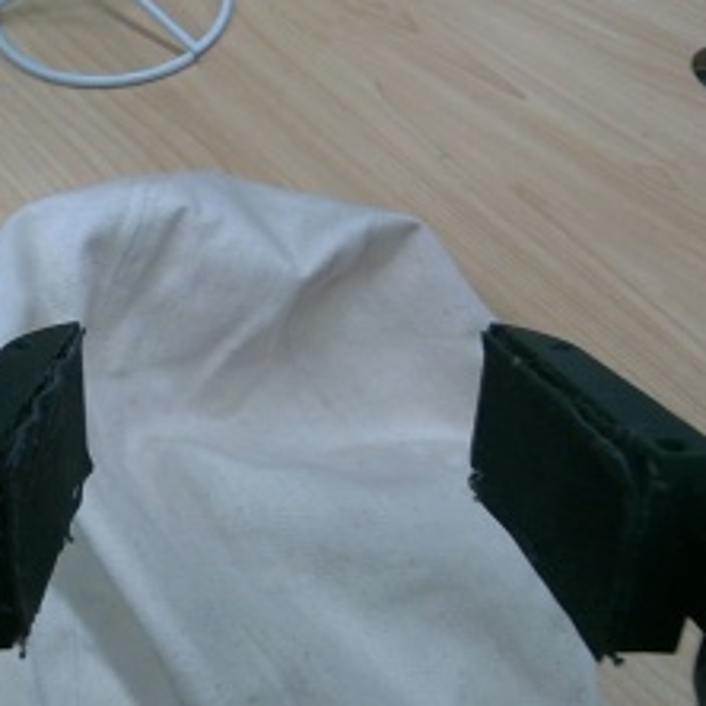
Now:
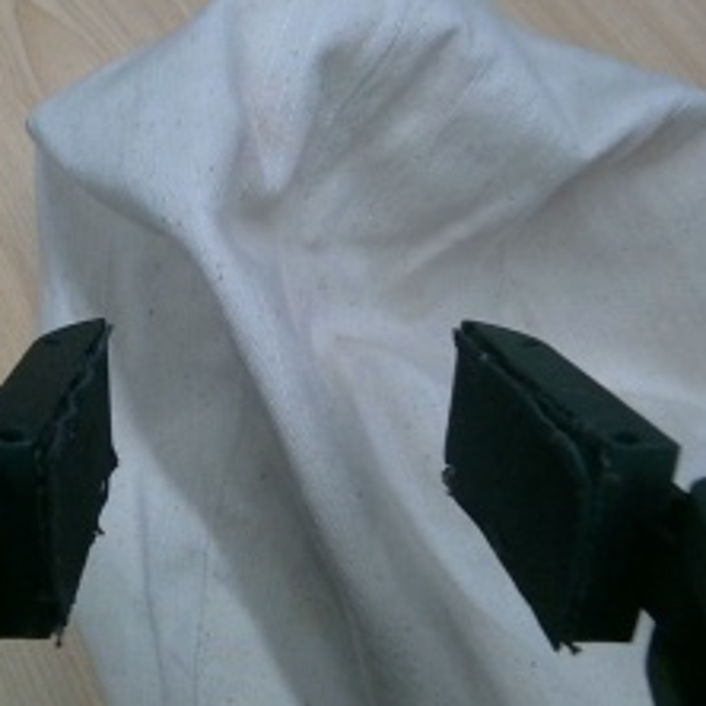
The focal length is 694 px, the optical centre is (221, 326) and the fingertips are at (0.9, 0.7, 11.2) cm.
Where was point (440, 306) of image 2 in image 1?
[248, 400]
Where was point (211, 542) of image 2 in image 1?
[78, 622]
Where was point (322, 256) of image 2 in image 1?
[129, 380]
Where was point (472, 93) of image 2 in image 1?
[207, 248]
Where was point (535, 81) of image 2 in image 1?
[258, 229]
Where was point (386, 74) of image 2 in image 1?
[141, 246]
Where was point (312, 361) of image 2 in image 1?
[120, 460]
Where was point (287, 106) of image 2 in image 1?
[69, 281]
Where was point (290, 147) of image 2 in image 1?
[77, 309]
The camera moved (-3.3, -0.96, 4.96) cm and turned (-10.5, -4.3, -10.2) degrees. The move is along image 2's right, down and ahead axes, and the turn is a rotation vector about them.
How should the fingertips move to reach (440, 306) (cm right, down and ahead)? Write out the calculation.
Match in image 1: (248, 400)
Lens distortion: small
With the camera's turn undone = (248, 400) rotated by (10.5, 4.3, 10.2) degrees = (298, 281)
Shift in x = 298 − 440 = -142 px
Pixels from centre = 298 − 221 = 77 px
Depth = (focal length × move right − pixels from centre × move ahead) ÷ shift = (694 × (-3.3) − 77 × 4.96) ÷ (-142) = (-2290.2 − 381.92) ÷ (-142) = -2672.12 ÷ (-142) = 18.8 cm
Right of the camera = (x − centre x) × depth ÷ focal length = (440 − 221) × 18.8 ÷ 694 = 5.9 cm
Down from the camera = (y − centre y) × depth ÷ focal length = (306 − 326) × 18.8 ÷ 694 = -0.5 cm
Offset = (right, down, depth) − fingertips = (5.9, -0.5, 18.8) − (0.9, 0.7, 11.2) = (5.0, -1.2, 7.6) cm
Between the fingers? no
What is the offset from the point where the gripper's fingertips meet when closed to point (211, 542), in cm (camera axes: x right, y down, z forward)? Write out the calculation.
Match in image 1: (78, 622)
Lens distortion: small
With the camera's turn undone = (78, 622) rotated by (10.5, 4.3, 10.2) degrees = (102, 456)
Shift in x = 102 − 211 = -109 px
Pixels from centre = 102 − 221 = -119 px
Depth = (focal length × move right − pixels from centre × move ahead) ÷ shift = (694 × (-3.3) − (-119) × 4.96) ÷ (-109) = (-2290.2 − (-590.24)) ÷ (-109) = -1699.96 ÷ (-109) = 15.6 cm
Right of the camera = (x − centre x) × depth ÷ focal length = (211 − 221) × 15.6 ÷ 694 = -0.2 cm
Down from the camera = (y − centre y) × depth ÷ focal length = (542 − 326) × 15.6 ÷ 694 = 4.9 cm
Offset = (right, down, depth) − fingertips = (-0.2, 4.9, 15.6) − (0.9, 0.7, 11.2) = (-1.1, 4.2, 4.4) cm
Between the fingers? no
